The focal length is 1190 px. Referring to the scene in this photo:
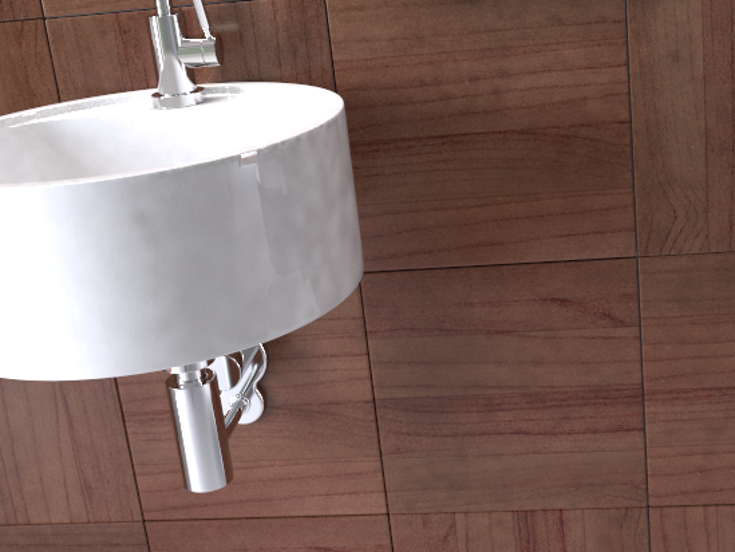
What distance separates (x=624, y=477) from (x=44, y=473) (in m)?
0.72

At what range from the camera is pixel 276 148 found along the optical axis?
0.99 meters

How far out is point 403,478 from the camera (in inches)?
57.1

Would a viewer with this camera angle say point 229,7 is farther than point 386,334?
No

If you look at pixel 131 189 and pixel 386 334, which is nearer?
pixel 131 189

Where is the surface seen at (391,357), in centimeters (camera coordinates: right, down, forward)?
(3, 10, 140)

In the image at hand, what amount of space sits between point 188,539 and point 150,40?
644 millimetres

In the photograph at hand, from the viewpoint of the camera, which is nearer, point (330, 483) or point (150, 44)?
point (150, 44)

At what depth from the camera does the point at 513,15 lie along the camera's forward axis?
124 centimetres

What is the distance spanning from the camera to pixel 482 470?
1430mm

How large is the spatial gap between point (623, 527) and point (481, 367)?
0.27 meters

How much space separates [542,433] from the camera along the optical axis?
4.60 feet

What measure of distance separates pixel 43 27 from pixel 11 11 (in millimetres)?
39

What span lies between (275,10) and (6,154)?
320mm

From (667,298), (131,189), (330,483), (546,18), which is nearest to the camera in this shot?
(131,189)

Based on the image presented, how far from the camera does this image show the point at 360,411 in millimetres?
1429

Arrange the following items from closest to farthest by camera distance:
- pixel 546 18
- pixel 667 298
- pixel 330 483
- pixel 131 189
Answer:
pixel 131 189 < pixel 546 18 < pixel 667 298 < pixel 330 483

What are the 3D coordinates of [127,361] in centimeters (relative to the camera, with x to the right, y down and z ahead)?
(-20, 7, 98)

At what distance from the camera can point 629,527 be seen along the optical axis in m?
1.43

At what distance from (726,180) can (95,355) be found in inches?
27.2

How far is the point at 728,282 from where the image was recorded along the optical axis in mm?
1302

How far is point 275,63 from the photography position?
1.30 meters

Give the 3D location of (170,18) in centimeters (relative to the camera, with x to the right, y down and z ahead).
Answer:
(-20, -27, 123)
